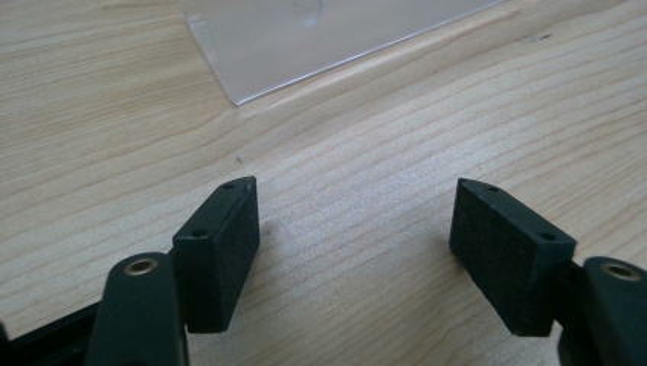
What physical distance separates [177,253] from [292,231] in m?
0.05

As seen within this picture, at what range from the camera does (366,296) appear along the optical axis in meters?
0.10

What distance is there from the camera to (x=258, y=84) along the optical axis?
141 millimetres

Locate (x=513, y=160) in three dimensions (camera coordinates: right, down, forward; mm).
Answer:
(71, -9, 123)

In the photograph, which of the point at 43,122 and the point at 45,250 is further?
the point at 43,122

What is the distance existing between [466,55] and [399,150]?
65 mm

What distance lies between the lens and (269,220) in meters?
0.11

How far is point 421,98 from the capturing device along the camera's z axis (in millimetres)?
138

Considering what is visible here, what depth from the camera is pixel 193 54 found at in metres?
0.15

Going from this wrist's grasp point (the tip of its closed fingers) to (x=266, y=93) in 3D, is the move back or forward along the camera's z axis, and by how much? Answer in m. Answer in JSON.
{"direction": "forward", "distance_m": 0.027}

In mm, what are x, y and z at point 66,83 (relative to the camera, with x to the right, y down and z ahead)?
(-113, -44, 142)

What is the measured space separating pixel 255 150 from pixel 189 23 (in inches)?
3.39

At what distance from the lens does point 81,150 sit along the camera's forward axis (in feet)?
0.41

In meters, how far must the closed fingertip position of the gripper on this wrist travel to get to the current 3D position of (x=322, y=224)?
0.01

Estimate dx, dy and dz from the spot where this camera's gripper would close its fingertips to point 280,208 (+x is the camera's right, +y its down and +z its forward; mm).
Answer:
(-25, 3, 2)

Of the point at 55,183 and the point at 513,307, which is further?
the point at 55,183

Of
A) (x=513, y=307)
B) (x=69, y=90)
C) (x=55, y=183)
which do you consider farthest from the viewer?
(x=69, y=90)

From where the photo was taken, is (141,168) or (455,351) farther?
(141,168)

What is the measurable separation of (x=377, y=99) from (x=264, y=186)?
0.06m

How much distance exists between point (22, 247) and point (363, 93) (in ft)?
0.44

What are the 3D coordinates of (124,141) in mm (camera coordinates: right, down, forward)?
(-78, -17, 127)

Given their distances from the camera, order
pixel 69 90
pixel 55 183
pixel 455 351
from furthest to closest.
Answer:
1. pixel 69 90
2. pixel 55 183
3. pixel 455 351

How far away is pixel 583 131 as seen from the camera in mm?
130

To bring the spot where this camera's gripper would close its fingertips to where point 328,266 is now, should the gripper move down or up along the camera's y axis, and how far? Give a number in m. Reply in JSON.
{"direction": "down", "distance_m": 0.020}

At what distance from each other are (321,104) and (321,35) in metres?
0.04

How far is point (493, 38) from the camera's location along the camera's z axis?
157 millimetres

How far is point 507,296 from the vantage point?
0.07 m
